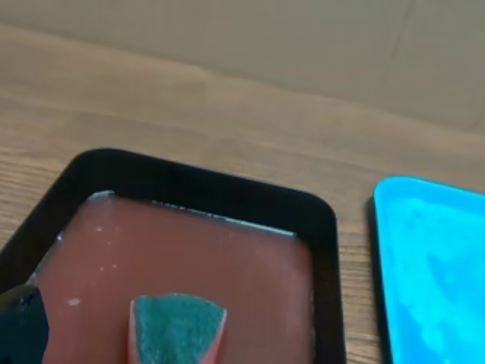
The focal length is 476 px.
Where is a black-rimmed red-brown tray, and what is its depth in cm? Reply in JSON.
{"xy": [196, 238], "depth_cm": 33.5}
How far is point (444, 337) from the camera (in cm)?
31.6
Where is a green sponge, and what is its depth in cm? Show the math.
Pixel: (176, 347)
Edges: (136, 350), (215, 350)
Size in the image = 215 - 136 = 79 px
Physical size ≈ 4.0 cm
Depth = focal length * physical size / size in the image = 476 * 4.0 / 79 = 24.1 cm
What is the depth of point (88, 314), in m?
0.26
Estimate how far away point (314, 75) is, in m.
0.62
